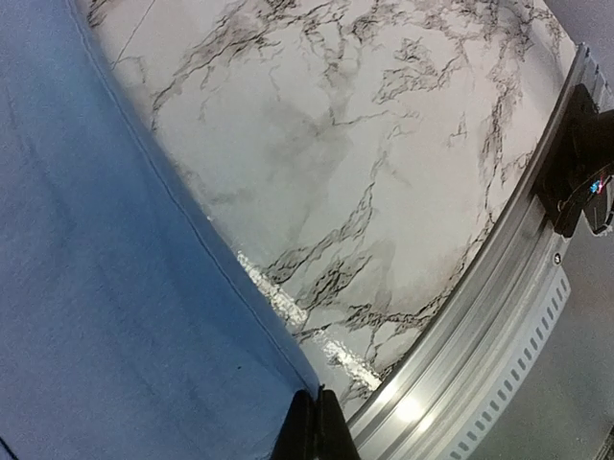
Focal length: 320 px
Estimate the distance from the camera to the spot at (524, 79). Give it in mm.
227 mm
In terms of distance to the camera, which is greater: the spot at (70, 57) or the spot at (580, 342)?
the spot at (580, 342)
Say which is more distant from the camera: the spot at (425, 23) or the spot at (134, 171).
the spot at (425, 23)
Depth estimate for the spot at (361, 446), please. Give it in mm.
176 mm
